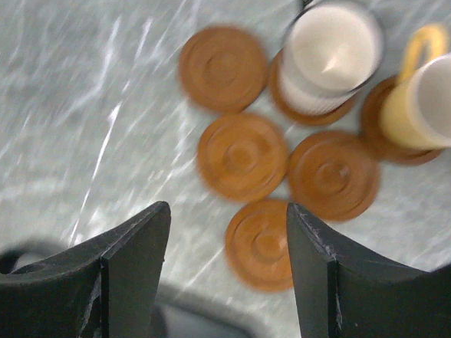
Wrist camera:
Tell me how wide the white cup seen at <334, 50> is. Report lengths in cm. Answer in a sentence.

The white cup seen at <334, 50> is approximately 8.6 cm in width.

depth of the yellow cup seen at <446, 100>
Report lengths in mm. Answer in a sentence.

The distance from the camera to the yellow cup seen at <446, 100> is 330 mm.

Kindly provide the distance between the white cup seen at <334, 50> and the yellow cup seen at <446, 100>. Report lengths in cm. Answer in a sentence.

A string stretched from the white cup seen at <334, 50> to the yellow cup seen at <446, 100> would measure 12.7 cm.

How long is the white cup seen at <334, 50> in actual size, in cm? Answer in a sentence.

The estimated length of the white cup seen at <334, 50> is 12.6 cm.

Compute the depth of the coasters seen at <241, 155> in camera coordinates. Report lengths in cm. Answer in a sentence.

The camera sees the coasters seen at <241, 155> at a depth of 40.1 cm.

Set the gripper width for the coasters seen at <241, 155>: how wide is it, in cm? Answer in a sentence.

A grasp on the coasters seen at <241, 155> requires a jaw opening of about 10.8 cm.

